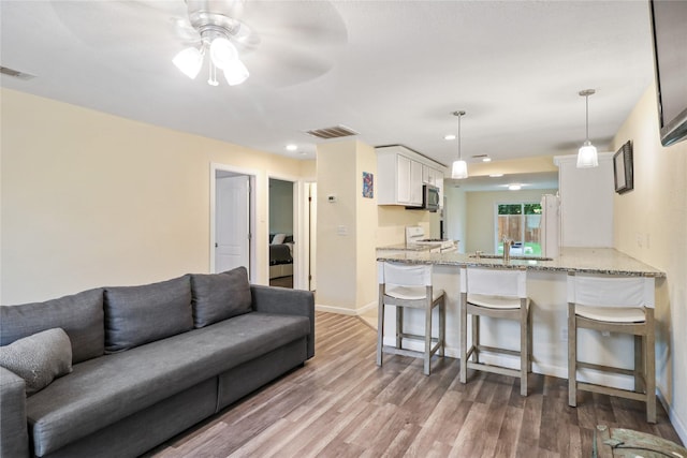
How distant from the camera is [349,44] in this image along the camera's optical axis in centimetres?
232

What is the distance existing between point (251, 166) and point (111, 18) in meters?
3.82

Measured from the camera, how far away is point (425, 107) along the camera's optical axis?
11.8 ft

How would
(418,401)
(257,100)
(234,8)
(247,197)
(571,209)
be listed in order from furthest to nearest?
(247,197)
(571,209)
(257,100)
(418,401)
(234,8)

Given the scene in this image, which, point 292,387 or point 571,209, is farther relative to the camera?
point 571,209

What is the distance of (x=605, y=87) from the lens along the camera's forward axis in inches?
121

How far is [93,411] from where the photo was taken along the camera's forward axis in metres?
1.71

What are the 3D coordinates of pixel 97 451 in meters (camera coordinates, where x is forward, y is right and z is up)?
(1.78, -1.18, -1.06)

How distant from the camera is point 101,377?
1.99 meters

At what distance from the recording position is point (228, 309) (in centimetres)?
317

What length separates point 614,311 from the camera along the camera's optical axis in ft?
8.50

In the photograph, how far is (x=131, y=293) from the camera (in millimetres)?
2570

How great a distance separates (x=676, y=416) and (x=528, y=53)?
2449mm

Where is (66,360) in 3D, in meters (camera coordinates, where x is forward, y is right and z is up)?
(2.00, -1.49, -0.71)

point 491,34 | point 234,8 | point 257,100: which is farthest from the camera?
point 257,100

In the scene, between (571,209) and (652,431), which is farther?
(571,209)

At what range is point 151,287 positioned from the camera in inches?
106

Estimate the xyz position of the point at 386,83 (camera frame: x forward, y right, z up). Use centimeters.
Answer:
(297, 35, 117)

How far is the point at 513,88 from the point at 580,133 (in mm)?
2174

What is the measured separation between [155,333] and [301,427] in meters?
1.19

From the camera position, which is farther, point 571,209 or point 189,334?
point 571,209

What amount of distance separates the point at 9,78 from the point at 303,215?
4.15 m

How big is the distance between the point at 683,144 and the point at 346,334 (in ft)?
10.9
